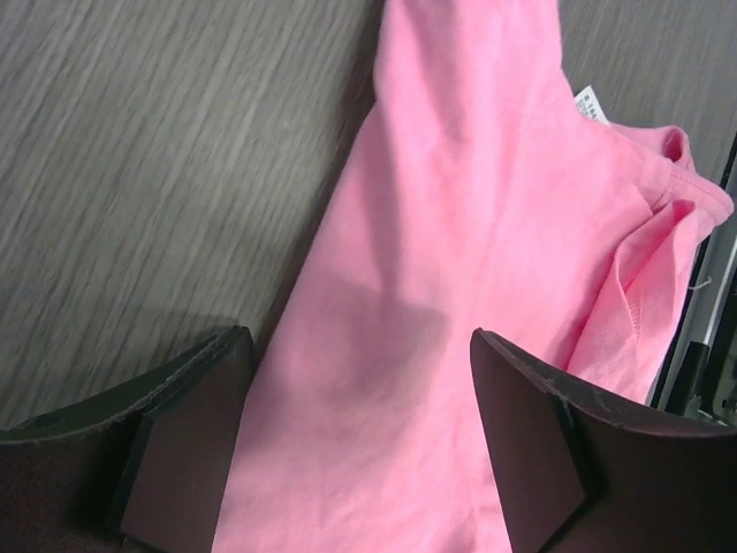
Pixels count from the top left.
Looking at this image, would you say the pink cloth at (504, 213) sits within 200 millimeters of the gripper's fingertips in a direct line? Yes.
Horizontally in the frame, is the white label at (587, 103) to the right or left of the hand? right
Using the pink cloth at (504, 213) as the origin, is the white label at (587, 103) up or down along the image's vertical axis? up
